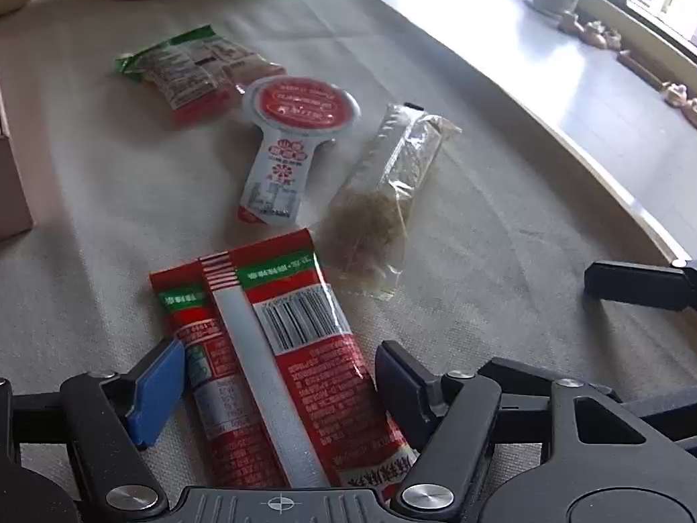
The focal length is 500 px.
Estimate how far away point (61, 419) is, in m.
0.09
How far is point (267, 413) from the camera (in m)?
0.14
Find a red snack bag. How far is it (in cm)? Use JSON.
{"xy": [241, 449], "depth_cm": 13.2}
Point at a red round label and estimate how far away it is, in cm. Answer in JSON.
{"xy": [304, 103], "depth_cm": 25.6}
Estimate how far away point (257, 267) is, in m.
0.18
